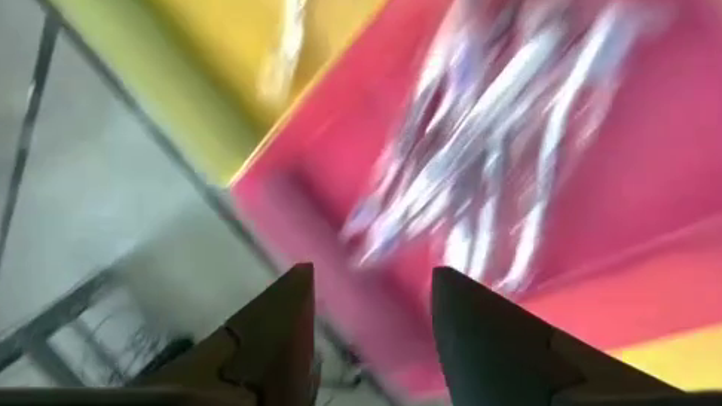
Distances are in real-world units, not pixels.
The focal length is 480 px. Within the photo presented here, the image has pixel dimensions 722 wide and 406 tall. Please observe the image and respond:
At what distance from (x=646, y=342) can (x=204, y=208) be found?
1856 millimetres

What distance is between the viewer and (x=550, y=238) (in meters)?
0.28

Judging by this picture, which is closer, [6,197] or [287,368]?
[287,368]

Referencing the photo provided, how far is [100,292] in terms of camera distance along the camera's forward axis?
2708 millimetres

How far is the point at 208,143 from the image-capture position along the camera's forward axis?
318 mm

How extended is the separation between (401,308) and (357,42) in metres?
0.20

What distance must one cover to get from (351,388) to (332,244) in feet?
6.16

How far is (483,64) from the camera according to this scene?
24.5 cm

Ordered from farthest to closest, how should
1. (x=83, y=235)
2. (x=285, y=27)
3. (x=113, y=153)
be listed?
(x=83, y=235) > (x=113, y=153) > (x=285, y=27)

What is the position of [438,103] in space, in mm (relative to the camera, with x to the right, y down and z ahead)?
(42, -54, 265)

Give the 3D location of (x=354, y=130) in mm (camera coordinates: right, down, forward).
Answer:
(-5, -48, 318)

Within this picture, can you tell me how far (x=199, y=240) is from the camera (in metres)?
2.04

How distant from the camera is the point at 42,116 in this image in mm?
2160

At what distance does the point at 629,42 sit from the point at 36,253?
3524 mm

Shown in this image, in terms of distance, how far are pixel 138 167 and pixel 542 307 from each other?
201.1 centimetres

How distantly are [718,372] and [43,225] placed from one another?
3.18m

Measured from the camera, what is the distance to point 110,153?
80.46 inches

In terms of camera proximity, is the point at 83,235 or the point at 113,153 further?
the point at 83,235

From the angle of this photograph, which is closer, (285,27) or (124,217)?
(285,27)

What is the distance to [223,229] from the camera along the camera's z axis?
1.92 meters

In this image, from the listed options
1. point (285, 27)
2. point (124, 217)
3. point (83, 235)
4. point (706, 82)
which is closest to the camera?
point (706, 82)

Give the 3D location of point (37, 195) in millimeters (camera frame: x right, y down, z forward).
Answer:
(-1783, -41, 2559)

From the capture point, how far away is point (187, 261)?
2.17 m
